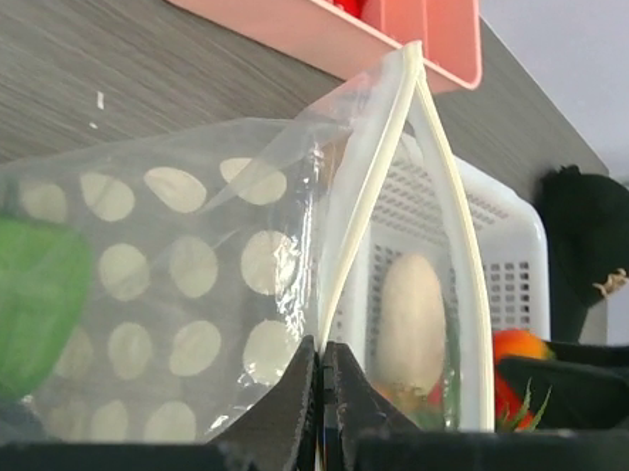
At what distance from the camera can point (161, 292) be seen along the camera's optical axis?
344 millimetres

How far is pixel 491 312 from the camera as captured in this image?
52.9 centimetres

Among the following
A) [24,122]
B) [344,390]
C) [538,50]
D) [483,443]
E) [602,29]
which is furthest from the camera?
[538,50]

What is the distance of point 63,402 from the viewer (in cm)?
29.8

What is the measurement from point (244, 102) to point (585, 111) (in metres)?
0.657

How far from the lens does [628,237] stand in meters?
0.701

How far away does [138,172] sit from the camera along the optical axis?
36.5 cm

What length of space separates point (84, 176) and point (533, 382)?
315 millimetres

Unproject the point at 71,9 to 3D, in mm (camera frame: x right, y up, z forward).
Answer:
(-147, 137, 354)

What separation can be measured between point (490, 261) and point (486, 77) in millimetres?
298

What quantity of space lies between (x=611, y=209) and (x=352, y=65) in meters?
0.430

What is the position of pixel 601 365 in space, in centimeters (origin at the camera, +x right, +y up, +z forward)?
(20.1, -9.1, 37.4)

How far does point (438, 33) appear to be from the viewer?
549mm

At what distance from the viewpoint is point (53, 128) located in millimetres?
334

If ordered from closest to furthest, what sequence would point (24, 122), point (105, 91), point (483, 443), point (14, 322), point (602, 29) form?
point (483, 443) → point (14, 322) → point (24, 122) → point (105, 91) → point (602, 29)

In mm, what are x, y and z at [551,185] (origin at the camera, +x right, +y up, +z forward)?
(331, 70, 768)

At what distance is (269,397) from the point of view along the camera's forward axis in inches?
3.84

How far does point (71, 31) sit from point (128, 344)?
192mm

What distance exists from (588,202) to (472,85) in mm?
310

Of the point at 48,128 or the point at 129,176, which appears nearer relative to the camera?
the point at 48,128

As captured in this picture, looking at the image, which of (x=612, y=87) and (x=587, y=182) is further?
(x=612, y=87)

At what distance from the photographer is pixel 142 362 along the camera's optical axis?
32.3 cm

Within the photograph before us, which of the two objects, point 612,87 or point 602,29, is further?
point 612,87
